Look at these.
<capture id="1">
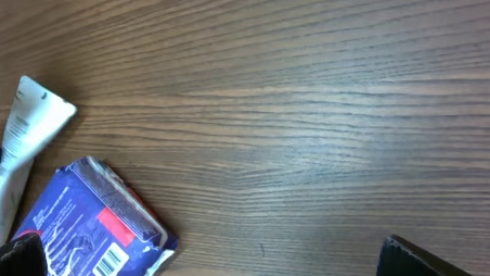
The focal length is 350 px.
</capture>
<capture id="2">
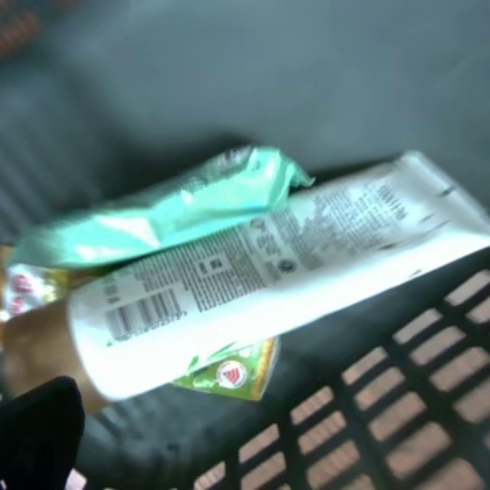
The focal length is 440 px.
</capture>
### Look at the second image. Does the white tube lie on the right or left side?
Right.

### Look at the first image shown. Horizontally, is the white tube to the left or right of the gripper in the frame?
Left.

